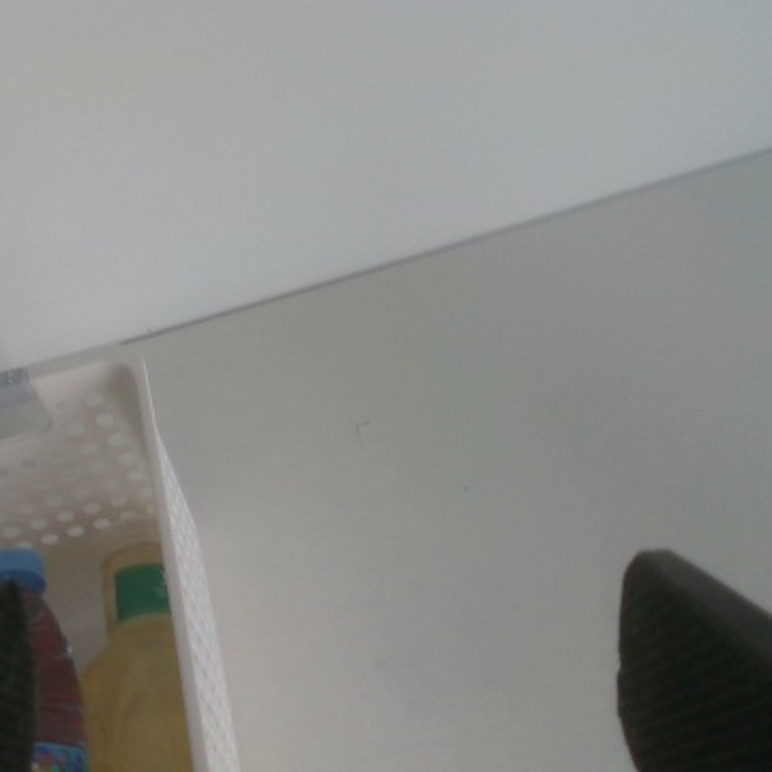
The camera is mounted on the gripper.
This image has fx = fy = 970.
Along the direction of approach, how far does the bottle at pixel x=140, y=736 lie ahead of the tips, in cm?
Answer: about 23.9 cm
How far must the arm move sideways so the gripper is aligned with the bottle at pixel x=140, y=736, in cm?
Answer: left: 7.4 cm
